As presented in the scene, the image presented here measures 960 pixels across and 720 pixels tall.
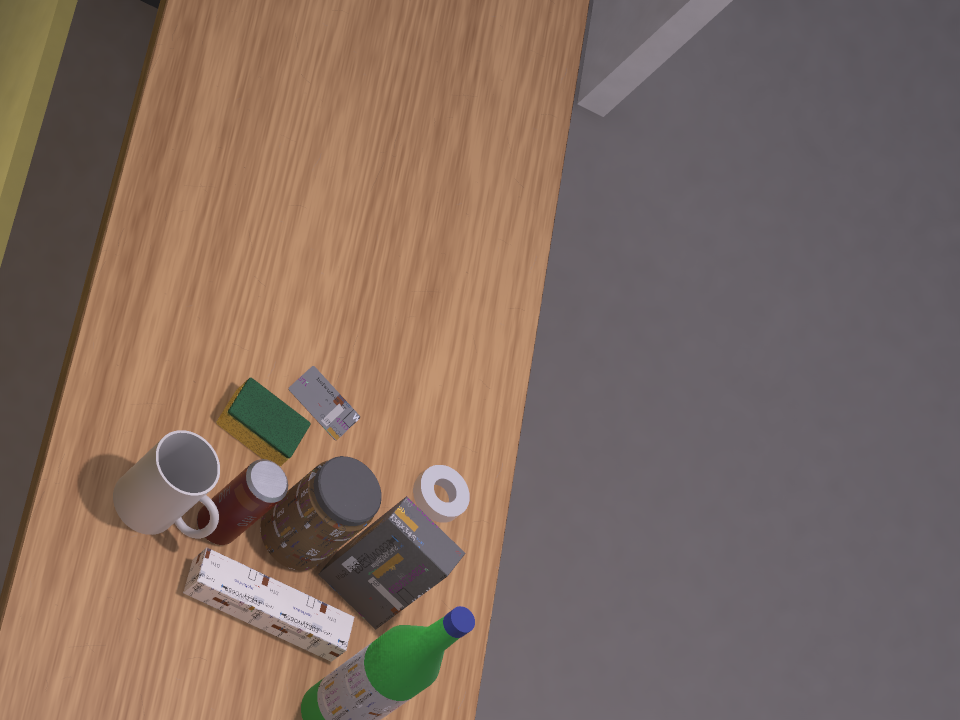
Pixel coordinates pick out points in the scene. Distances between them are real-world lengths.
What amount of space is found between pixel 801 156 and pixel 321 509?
2226mm

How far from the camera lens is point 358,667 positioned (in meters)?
3.27

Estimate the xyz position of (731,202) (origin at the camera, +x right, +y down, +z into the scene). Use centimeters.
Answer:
(44.3, -27.8, 522.3)

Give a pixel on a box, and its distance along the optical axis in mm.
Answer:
(268, 604), 3368 mm

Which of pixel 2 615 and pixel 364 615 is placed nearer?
pixel 2 615

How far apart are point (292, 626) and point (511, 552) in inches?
50.29

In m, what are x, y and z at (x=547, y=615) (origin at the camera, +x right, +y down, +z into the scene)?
(0.105, 0.397, 4.607)

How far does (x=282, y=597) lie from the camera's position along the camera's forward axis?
11.095 feet

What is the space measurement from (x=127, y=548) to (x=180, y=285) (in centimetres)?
36.4

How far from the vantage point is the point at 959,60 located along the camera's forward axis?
572.3 centimetres

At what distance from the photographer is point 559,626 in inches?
181.49

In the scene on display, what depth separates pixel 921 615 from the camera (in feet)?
16.49

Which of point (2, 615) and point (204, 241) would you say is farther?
point (204, 241)

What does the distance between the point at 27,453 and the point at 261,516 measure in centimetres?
97.3

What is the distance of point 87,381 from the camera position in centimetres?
341.8

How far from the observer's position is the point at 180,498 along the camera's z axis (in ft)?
10.79

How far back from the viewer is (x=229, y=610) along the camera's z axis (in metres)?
3.37
